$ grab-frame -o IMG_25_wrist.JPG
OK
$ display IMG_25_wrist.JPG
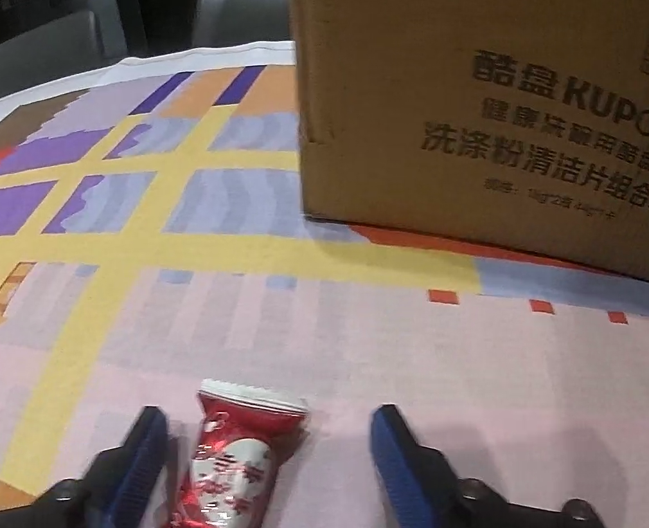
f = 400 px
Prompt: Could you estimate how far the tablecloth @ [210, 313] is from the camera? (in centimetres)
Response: 15 cm

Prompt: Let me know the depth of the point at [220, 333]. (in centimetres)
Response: 15 cm

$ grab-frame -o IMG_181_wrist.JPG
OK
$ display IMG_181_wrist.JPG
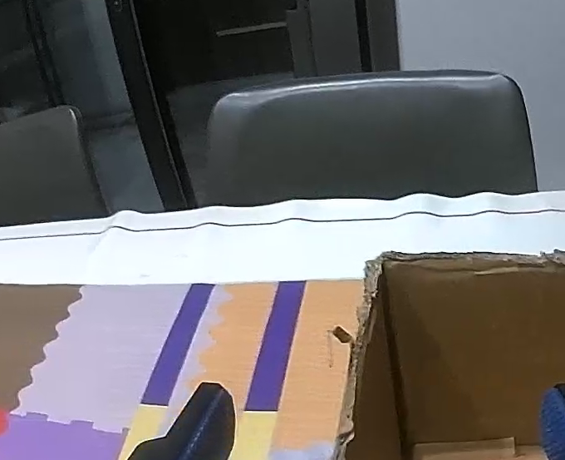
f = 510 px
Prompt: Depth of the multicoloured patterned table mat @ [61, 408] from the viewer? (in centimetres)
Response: 38 cm

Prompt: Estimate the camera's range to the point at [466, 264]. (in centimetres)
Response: 20 cm

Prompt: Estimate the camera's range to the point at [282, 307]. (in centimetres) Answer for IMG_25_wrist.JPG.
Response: 16 cm

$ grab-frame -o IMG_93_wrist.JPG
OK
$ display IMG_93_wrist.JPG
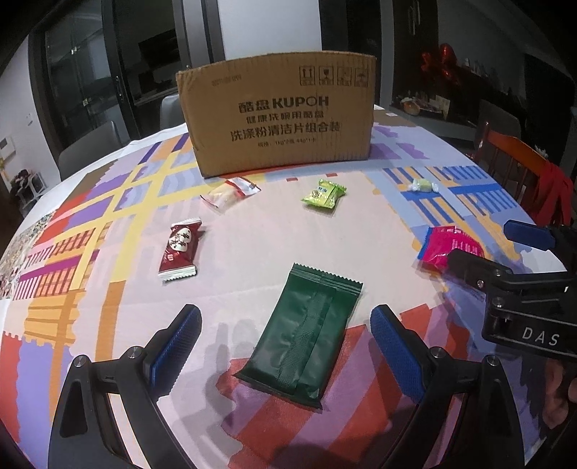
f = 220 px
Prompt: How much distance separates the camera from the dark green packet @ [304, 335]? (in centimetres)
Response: 13 cm

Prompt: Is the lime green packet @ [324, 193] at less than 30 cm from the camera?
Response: yes

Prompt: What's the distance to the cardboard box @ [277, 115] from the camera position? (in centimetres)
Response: 23 cm

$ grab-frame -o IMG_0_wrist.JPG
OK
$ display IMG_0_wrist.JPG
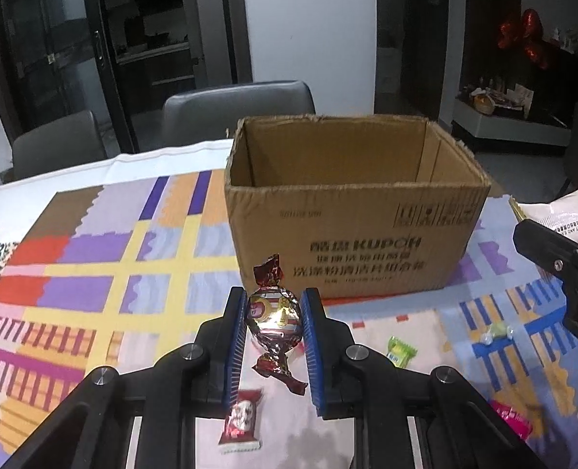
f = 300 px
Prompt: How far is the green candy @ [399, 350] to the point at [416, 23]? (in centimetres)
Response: 342 cm

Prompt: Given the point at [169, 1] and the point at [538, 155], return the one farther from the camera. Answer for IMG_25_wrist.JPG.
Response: the point at [169, 1]

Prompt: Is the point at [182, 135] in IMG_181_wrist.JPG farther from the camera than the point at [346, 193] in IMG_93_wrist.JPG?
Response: yes

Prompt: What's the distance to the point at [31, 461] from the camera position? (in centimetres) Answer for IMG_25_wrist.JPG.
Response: 10 cm

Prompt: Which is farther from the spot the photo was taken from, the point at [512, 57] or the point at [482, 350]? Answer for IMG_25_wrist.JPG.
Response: the point at [482, 350]

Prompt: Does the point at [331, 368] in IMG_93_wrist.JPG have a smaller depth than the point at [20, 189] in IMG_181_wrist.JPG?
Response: yes

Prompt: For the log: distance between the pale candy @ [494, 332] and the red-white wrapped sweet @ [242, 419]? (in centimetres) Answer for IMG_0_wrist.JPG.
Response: 27 cm

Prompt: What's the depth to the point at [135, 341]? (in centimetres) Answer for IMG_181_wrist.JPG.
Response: 43 cm

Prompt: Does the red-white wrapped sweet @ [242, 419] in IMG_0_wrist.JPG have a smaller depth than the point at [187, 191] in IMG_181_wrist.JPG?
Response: yes

